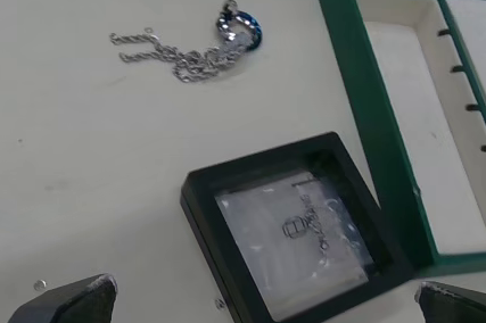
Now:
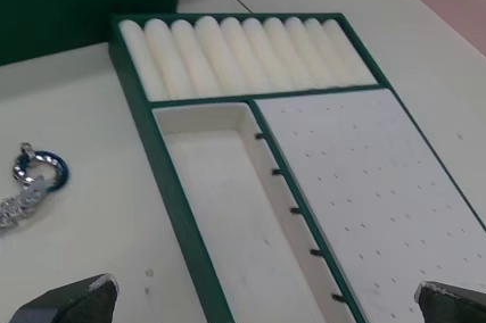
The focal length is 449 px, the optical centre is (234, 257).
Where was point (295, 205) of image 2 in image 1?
[473, 102]
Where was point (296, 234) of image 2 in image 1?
[465, 132]
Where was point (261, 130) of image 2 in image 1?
[447, 26]
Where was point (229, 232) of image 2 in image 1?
[401, 119]
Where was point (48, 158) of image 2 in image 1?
[246, 21]
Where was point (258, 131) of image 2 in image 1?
[444, 27]
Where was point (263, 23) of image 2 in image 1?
out of view
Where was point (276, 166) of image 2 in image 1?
[458, 63]
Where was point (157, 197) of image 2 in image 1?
[338, 75]
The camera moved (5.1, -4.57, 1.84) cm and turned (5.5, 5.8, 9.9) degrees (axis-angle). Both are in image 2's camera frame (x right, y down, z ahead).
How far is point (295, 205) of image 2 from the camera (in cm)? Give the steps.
Same point in image 1: (473, 102)
Lens distortion: small
Without the rotation = (473, 102) rotated by (-5.5, -5.8, -9.9) degrees = (388, 122)
Shift in x = 388 - 295 = 93 px
Pixels from centre = 388 - 234 = 154 px
Depth = (focal length * move right - pixels from centre * move ahead) / shift = (449 * 5.1 - 154 * 1.84) / 93 = (2289.9 - 283.36) / 93 = 2006.54 / 93 = 21.6 cm
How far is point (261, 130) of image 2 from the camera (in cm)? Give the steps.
Same point in image 1: (447, 26)
Lens distortion: small
Without the rotation = (447, 26) rotated by (-5.5, -5.8, -9.9) degrees = (351, 59)
Shift in x = 351 - 261 = 90 px
Pixels from centre = 351 - 234 = 117 px
Depth = (focal length * move right - pixels from centre * move ahead) / shift = (449 * 5.1 - 117 * 1.84) / 90 = (2289.9 - 215.28) / 90 = 2074.62 / 90 = 23.1 cm
